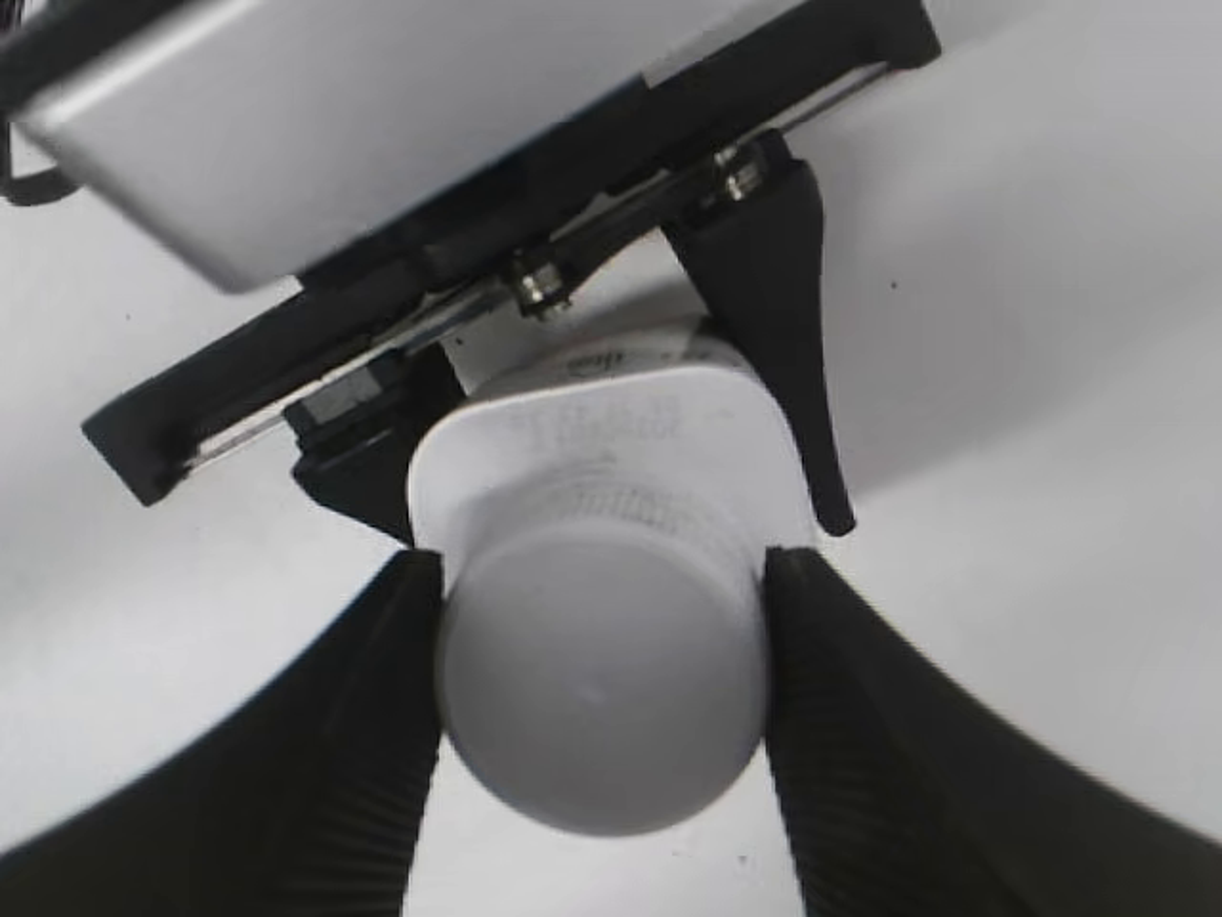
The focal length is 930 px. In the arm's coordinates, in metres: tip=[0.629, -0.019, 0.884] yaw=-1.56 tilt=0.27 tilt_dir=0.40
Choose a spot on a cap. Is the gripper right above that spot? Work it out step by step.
Cap: at (602, 684)
Going straight down, the gripper lands at: (606, 620)
Gap right in the picture ≈ 0.001 m
Gap up in the picture ≈ 0.001 m
Picture right, in the arm's axes = (cos(yaw), sin(yaw)) = (cos(-1.56), sin(-1.56)) = (0.011, -1.000)
Picture up, in the arm's axes = (-sin(yaw), cos(yaw)) = (1.000, 0.011)
Move = gap right * picture right + gap up * picture up = 0.001 * (0.011, -1.000) + 0.001 * (1.000, 0.011) = (0.001, -0.001) m
New position = tip + move = (0.629, -0.019) + (0.001, -0.001) = (0.630, -0.020) m
Length of the move = sqrt(0.001^2 + (-0.001)^2) = 0.001 m
Lined up (within 0.02 m)? 0.001 < 0.02, so yes
